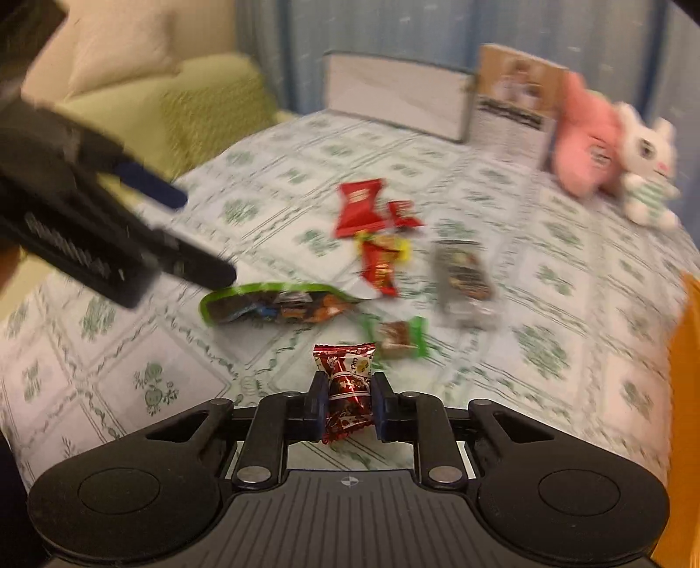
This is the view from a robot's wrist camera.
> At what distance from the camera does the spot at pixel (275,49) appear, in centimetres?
103.0cm
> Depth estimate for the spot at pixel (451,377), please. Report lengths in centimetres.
18.8cm
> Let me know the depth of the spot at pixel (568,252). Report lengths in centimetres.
27.8cm
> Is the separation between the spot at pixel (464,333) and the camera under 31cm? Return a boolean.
True
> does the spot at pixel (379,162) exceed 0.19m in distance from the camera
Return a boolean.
True
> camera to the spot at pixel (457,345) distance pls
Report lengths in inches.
8.1in
